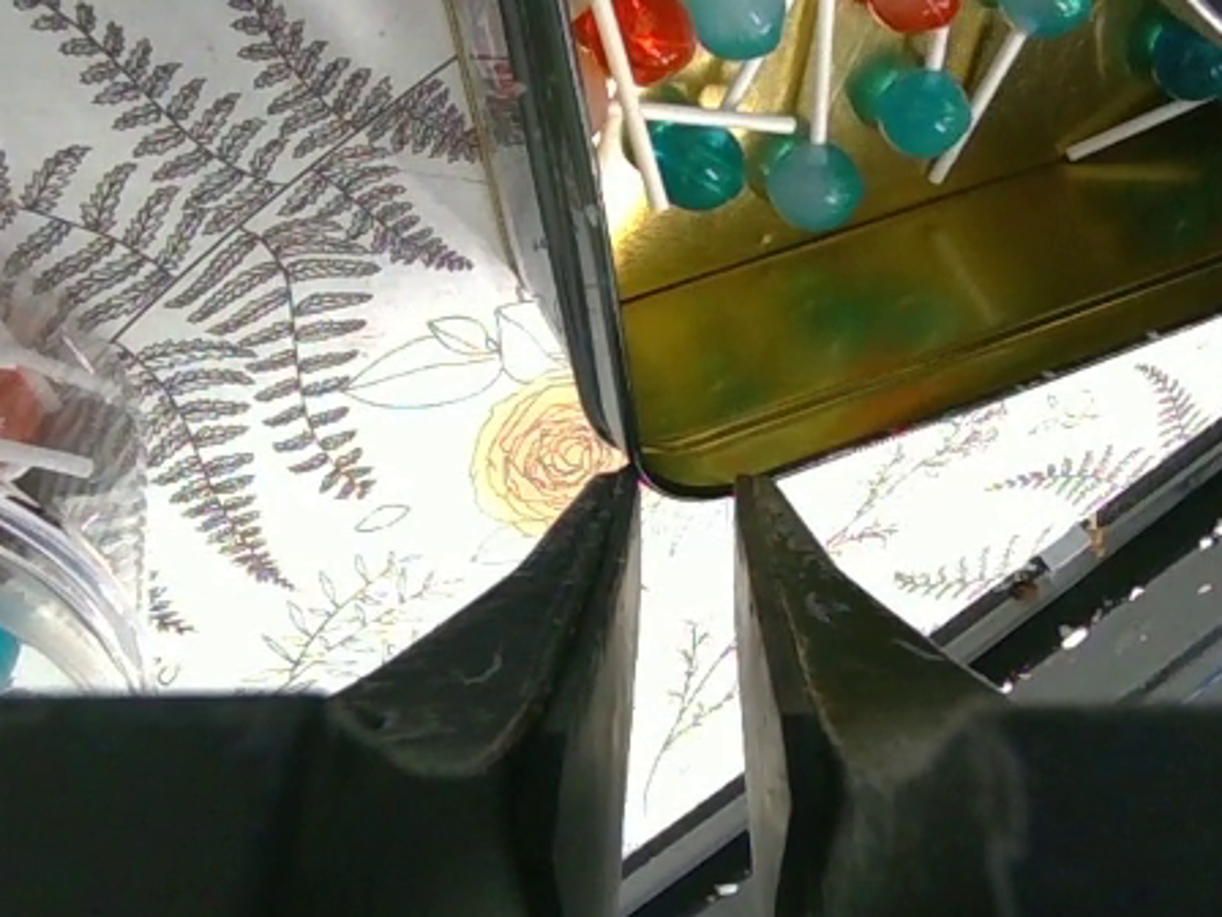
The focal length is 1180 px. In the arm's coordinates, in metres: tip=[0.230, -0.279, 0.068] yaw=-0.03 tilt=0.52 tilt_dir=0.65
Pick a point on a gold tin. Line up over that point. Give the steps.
Gold tin: at (770, 339)
Going straight down, the gripper lands at: (656, 450)
Error right in the image: about 0.025 m
Error up in the image: about 0.003 m
Image right, in the arm's axes = (cos(yaw), sin(yaw)) = (cos(-0.03), sin(-0.03)) = (1.000, -0.030)
Image up, in the arm's axes = (-sin(yaw), cos(yaw)) = (0.030, 1.000)
Move = error right * image right + error up * image up = 0.025 * (1.000, -0.030) + 0.003 * (0.030, 1.000) = (0.025, 0.002) m
New position = tip + move = (0.230, -0.279) + (0.025, 0.002) = (0.255, -0.277) m
Distance to move = sqrt(0.025^2 + 0.002^2) = 0.025 m
Lined up already (within 0.02 m)? 0.025 >= 0.02, so no
